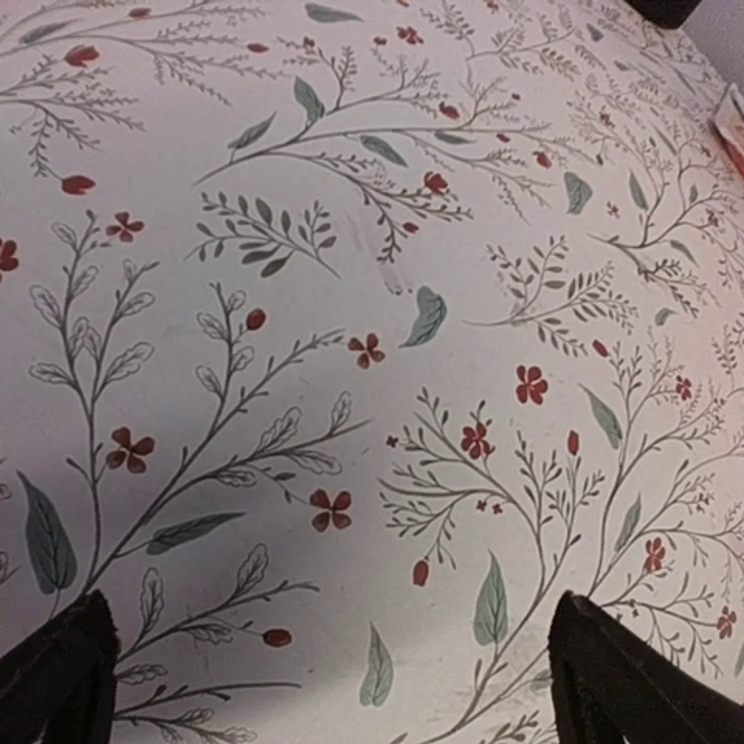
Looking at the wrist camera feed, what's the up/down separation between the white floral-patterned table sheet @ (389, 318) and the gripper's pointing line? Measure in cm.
2.2cm up
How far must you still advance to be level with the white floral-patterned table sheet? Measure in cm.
11.1cm
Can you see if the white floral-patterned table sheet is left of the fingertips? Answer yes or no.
no
